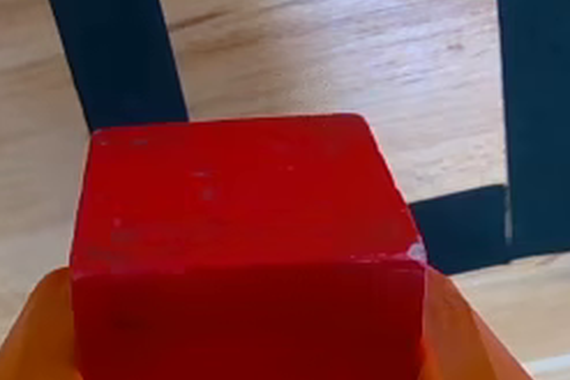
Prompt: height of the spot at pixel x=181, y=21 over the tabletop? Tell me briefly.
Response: Relative to the tabletop, the height of the spot at pixel x=181, y=21 is 0 mm.

